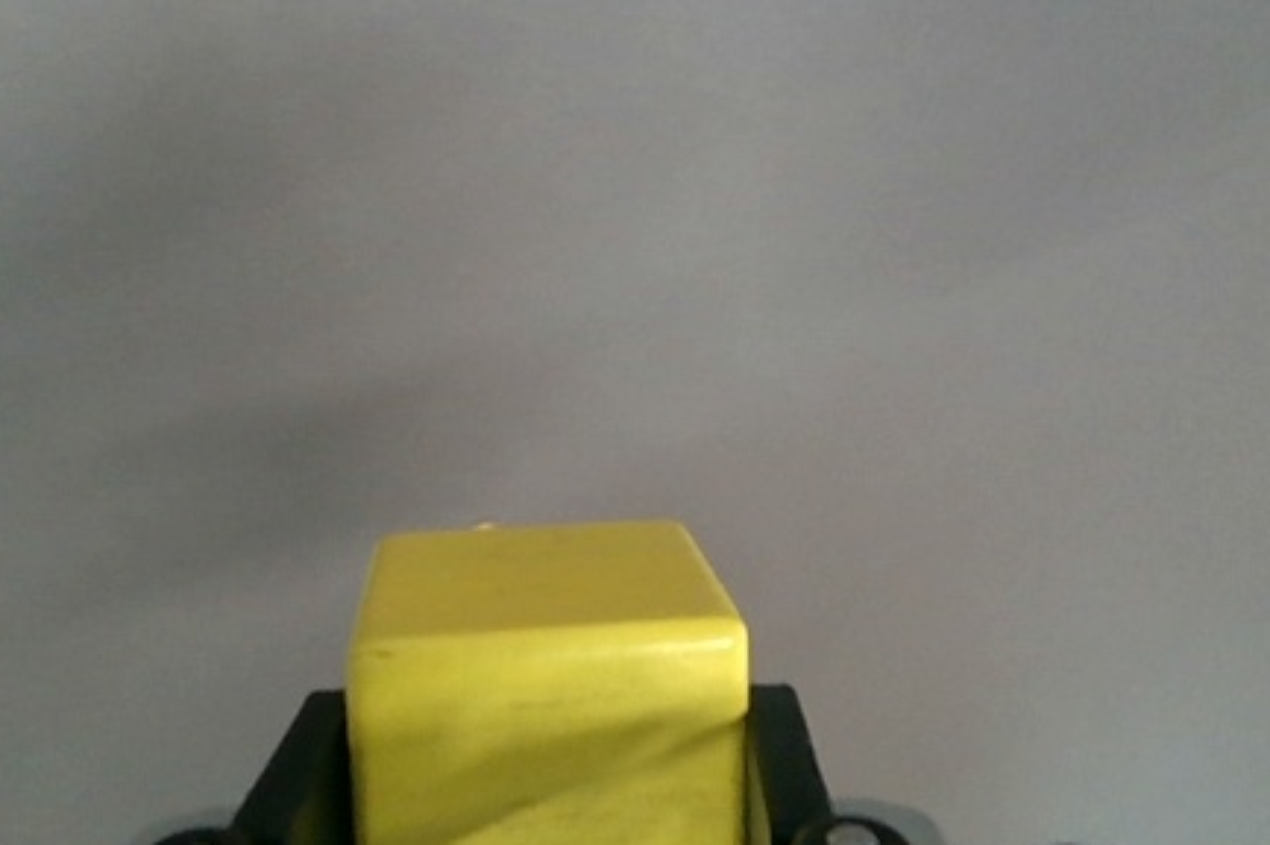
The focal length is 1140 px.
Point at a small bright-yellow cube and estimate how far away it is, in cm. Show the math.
Location: (549, 761)
Endpoints: (352, 778), (752, 741)
Size in pixels = √((752 − 352)² + (778 − 741)²) = 402 px
Actual size ≈ 4.9 cm
Distance from the camera = focal length × actual size ÷ size in pixels = 1140 × 4.9 ÷ 402 = 13.9 cm
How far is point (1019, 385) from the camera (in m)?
0.374
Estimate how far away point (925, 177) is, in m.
0.343
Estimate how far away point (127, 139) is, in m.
0.306
